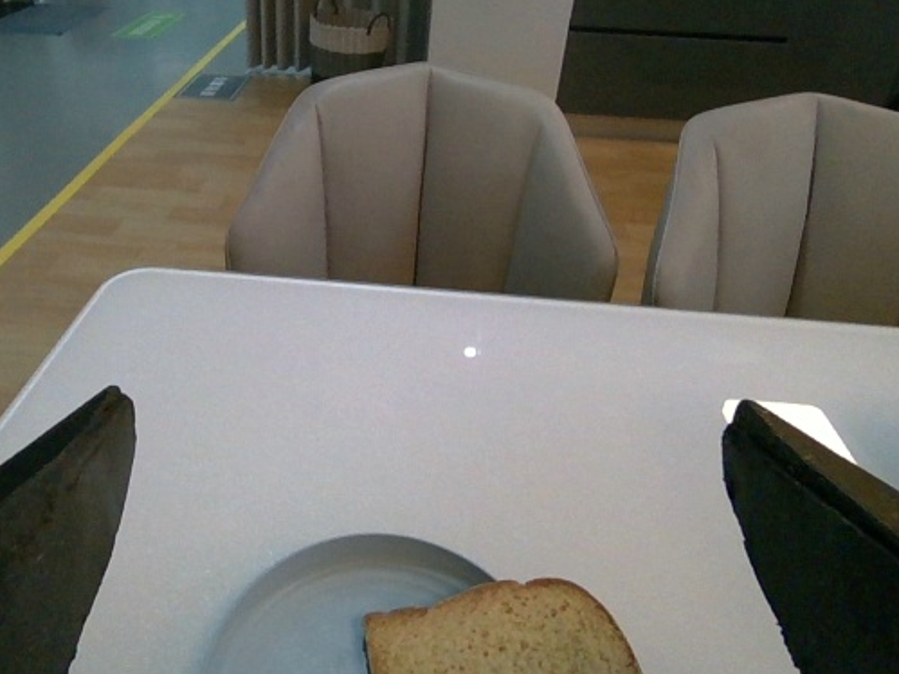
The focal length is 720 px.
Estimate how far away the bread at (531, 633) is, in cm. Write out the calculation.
True size ≈ 14.4 cm
Edge pixels: (366, 633), (622, 633)
Apparent size = 622 - 366 = 256 px
Depth = focal length × true size / apparent size = 720 × 14.4 / 256 = 40.5 cm
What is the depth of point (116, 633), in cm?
44.3
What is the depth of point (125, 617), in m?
0.452
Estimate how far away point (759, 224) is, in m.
0.860
